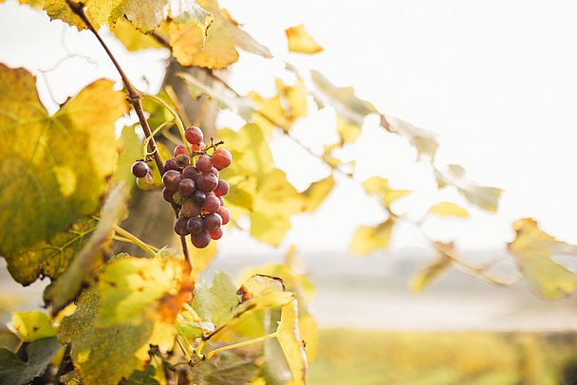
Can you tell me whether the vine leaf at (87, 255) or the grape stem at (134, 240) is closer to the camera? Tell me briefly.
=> The vine leaf is nearer the lens.
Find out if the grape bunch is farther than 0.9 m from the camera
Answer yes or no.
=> No.
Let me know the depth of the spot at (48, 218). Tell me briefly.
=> Its depth is about 0.479 m.
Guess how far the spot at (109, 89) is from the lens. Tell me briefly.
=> It's roughly 0.502 m from the lens.
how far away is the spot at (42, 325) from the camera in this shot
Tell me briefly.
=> 0.687 m, roughly.
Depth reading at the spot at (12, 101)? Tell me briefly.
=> It's 0.496 m away.
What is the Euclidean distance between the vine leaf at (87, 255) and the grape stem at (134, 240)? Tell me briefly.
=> About 0.090 m apart.
